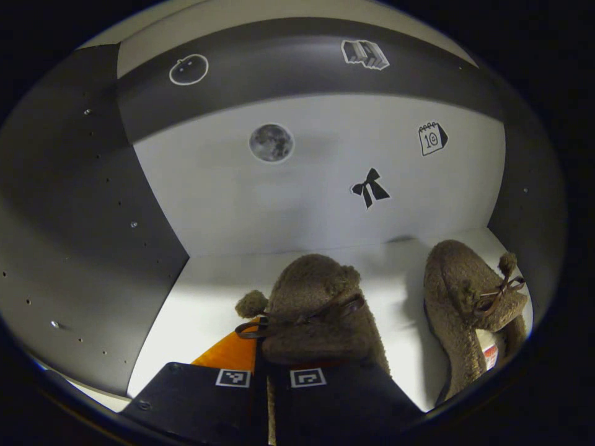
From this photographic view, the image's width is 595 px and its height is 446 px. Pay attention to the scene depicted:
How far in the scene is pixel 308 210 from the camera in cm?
20.0

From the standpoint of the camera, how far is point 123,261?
13.4 cm

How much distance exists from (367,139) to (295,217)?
0.113 metres

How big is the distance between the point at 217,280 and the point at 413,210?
9.81 inches

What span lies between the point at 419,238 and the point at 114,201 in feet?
1.172

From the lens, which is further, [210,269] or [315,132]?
[210,269]

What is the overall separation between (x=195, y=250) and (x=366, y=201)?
22.3 centimetres

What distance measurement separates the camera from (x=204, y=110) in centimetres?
12.9

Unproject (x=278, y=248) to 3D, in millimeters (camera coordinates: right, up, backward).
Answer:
(-22, -35, -233)

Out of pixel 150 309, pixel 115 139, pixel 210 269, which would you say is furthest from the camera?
pixel 210 269

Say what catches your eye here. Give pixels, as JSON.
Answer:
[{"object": "shoe", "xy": [317, 310]}, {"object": "cabinet", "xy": [79, 236]}]

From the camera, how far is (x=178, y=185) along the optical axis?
0.175 m

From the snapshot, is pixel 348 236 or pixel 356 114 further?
pixel 348 236

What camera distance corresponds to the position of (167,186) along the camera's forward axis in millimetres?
174

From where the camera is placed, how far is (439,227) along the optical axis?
0.219 m

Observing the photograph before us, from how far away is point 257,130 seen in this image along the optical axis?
0.147 metres

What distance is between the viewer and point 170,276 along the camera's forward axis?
0.675ft

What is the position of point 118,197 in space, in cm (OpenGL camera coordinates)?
(-17.3, 3.0, -13.3)
